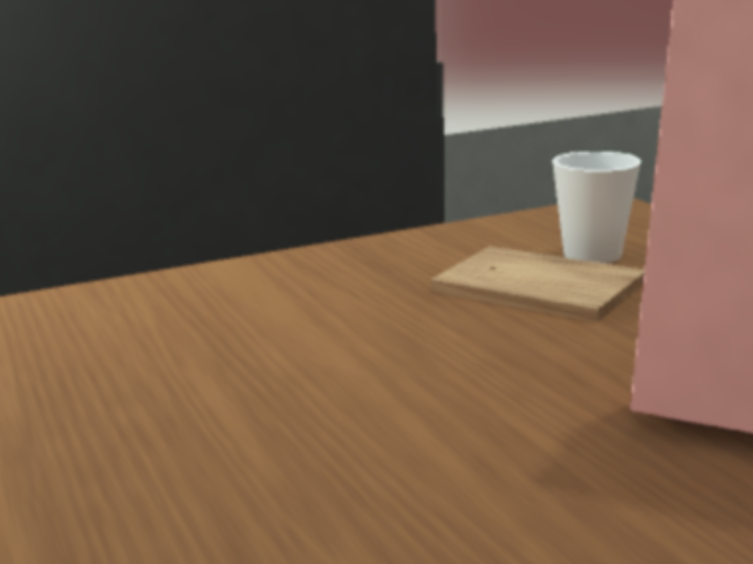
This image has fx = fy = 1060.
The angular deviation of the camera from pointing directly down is 71 deg.
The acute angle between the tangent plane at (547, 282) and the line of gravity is 90 deg.
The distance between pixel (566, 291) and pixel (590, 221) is 8.4 centimetres.
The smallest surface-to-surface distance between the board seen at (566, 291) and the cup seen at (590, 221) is 1.8 centimetres.
